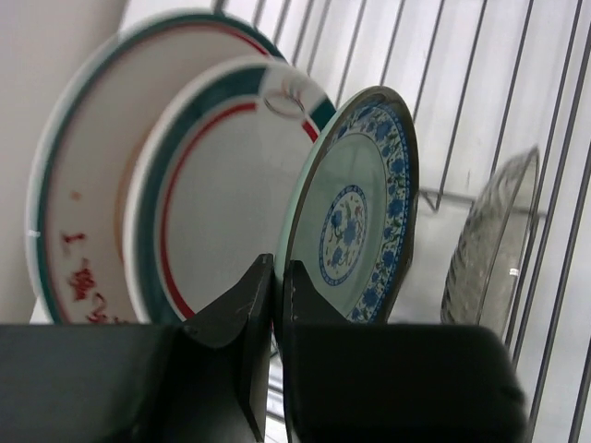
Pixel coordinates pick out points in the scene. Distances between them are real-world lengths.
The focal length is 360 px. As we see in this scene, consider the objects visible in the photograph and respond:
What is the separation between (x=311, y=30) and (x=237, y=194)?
0.223 metres

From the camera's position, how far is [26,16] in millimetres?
313

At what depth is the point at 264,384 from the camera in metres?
0.098

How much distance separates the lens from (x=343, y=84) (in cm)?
31.0

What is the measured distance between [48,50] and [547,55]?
429 millimetres

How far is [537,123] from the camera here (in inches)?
10.55

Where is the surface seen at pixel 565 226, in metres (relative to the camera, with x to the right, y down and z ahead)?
(0.192, 0.001, 0.255)

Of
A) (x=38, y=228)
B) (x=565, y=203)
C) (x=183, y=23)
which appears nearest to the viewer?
(x=38, y=228)

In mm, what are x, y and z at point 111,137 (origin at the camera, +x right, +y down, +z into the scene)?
(-70, -34, 137)

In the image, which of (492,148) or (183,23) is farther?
(492,148)

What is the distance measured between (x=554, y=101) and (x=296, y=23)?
8.69 inches

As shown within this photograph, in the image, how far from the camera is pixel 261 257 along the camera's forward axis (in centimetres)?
14.3

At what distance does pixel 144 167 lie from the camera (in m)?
0.133

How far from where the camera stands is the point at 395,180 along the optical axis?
212 mm

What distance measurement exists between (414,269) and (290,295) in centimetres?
19.8

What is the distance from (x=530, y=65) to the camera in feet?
0.900

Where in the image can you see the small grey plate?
(494, 240)

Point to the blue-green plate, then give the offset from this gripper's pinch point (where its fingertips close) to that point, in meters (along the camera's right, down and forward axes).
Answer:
(355,213), offset (0.038, -0.023, 0.040)

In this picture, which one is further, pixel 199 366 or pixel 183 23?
pixel 183 23
